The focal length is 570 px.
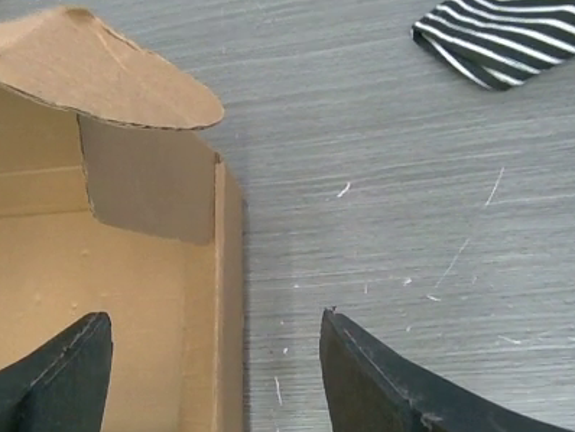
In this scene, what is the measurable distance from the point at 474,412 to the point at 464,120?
333mm

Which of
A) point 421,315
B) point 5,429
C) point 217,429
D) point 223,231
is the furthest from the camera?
point 421,315

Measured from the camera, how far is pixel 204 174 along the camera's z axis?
0.318 meters

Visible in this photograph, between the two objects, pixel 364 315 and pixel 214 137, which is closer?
pixel 364 315

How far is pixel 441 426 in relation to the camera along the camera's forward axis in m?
0.074

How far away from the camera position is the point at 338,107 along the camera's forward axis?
0.405m

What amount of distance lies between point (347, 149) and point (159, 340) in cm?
18.0

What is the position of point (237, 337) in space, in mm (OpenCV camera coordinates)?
(-31, 74, 342)

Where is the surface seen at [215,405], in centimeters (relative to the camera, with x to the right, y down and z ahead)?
(-3.8, 10.1, 29.6)

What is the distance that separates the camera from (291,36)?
428 mm

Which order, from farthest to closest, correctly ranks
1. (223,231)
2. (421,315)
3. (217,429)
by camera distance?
(421,315) → (223,231) → (217,429)

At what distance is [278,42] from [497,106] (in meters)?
0.158

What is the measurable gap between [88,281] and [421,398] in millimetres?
338

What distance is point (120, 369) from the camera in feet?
1.190

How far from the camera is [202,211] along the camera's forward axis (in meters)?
0.317

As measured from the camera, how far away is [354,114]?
0.402 metres

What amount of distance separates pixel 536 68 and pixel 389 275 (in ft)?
0.513

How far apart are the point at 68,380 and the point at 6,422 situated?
3.0 cm

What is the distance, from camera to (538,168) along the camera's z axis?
375mm

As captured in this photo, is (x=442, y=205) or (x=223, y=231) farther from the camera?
(x=442, y=205)

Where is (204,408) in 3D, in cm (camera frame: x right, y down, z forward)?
(-4.6, 10.7, 30.7)

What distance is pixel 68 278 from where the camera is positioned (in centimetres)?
38.8
